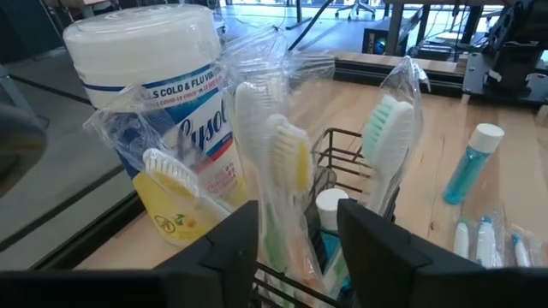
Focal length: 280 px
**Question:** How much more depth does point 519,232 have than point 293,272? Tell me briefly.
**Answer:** The extra depth of point 519,232 over point 293,272 is 12.7 cm.

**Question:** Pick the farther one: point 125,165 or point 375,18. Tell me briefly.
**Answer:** Seen from the camera, of point 125,165 and point 375,18 the further one is point 375,18.

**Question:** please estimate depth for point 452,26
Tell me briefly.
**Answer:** Point 452,26 has a depth from the camera of 256.8 cm.

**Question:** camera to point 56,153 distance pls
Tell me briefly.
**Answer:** The camera is separated from point 56,153 by 212.3 cm.

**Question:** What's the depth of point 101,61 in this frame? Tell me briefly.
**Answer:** In camera coordinates, point 101,61 has a depth of 17.2 cm.

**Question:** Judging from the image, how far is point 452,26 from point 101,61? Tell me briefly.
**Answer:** As the crow flies, point 452,26 to point 101,61 is 319.2 cm.

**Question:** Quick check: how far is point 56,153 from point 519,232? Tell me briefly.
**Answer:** The real-world distance between point 56,153 and point 519,232 is approximately 267.9 cm.

